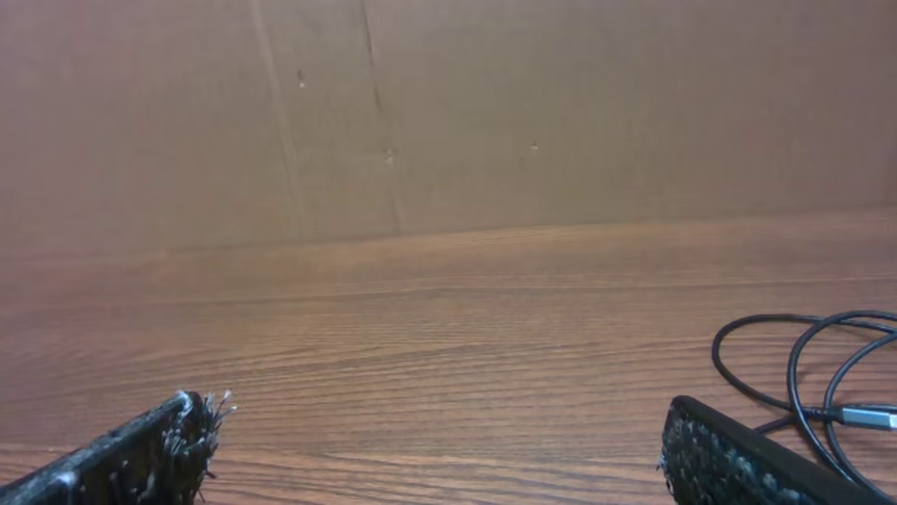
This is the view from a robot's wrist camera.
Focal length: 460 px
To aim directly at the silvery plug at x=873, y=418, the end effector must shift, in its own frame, down.
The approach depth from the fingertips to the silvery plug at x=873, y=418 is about 130 millimetres.
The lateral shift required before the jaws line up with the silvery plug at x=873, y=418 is 251 millimetres right.
